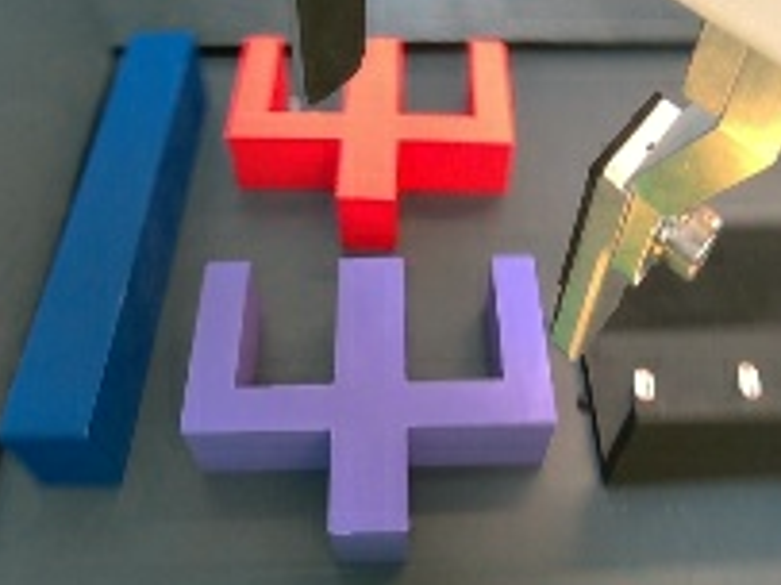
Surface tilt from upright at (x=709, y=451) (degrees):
0
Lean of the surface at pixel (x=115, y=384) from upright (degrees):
0
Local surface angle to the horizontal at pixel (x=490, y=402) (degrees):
1
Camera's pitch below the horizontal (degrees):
53
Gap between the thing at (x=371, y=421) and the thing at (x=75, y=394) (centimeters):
2.9
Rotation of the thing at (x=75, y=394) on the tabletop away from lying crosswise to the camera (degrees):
90
